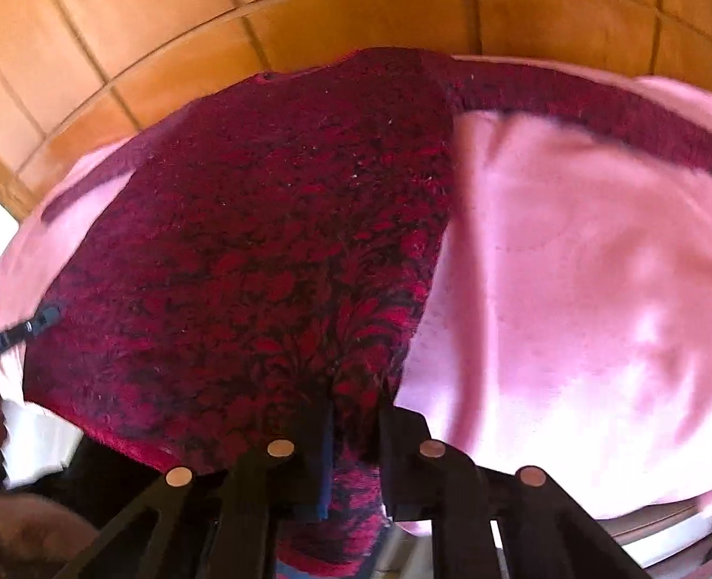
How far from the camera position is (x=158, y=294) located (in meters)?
0.151

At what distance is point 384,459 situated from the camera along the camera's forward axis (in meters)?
0.072

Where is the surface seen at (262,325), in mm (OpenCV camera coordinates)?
(-37, 14, 128)

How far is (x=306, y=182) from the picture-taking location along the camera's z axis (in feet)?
0.589

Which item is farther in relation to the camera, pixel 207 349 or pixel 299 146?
pixel 299 146

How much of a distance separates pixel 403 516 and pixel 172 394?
0.101m

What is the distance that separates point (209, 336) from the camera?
0.130 meters

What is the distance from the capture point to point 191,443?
0.103 m

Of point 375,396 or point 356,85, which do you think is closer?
point 375,396

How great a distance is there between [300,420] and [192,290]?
0.329 feet

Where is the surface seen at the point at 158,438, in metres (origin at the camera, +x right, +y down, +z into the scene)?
(-0.078, 0.058, 0.105)

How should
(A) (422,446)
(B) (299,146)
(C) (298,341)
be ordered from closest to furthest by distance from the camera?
(A) (422,446), (C) (298,341), (B) (299,146)

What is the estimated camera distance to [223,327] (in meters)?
0.132

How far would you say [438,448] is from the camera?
0.070 m

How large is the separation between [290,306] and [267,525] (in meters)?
0.089

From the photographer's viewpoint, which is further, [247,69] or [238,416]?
[247,69]

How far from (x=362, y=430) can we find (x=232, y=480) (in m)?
0.044

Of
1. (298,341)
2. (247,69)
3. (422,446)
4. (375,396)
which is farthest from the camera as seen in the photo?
(247,69)

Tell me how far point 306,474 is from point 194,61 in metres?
0.769

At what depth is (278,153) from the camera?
0.208 meters

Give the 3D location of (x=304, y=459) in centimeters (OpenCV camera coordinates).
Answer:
(-1.2, 3.9, 6.9)

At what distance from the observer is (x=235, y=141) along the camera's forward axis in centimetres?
23.5

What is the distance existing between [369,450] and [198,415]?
0.215 ft
